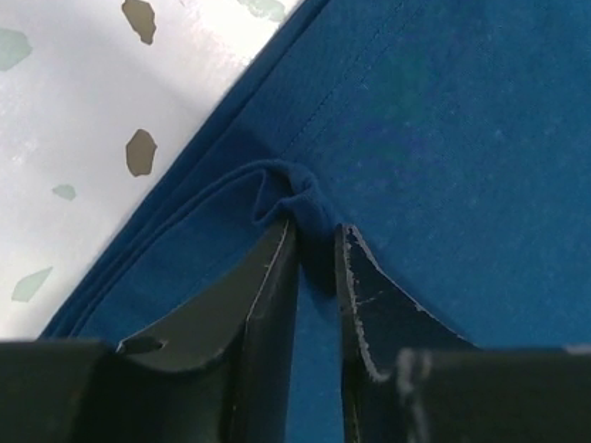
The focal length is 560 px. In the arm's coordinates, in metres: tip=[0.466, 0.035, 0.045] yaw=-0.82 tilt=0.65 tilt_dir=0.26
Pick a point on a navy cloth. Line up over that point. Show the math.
Navy cloth: pixel (530, 84)
Where the gripper would land: (298, 211)
Offset right in the picture: about 0.091 m
Offset up in the picture: about 0.030 m
Picture right, in the arm's axes = (cos(yaw), sin(yaw)) = (cos(-0.82), sin(-0.82)) = (0.682, -0.731)
Picture up, in the arm's axes = (-sin(yaw), cos(yaw)) = (0.731, 0.682)
Move = offset right * picture right + offset up * picture up = 0.091 * (0.682, -0.731) + 0.030 * (0.731, 0.682) = (0.084, -0.046) m
Target = tip + move = (0.466, 0.035) + (0.084, -0.046) = (0.550, -0.011) m
Length of the move = sqrt(0.084^2 + (-0.046)^2) = 0.096 m
Lined up already (within 0.02 m)? 0.096 >= 0.02, so no
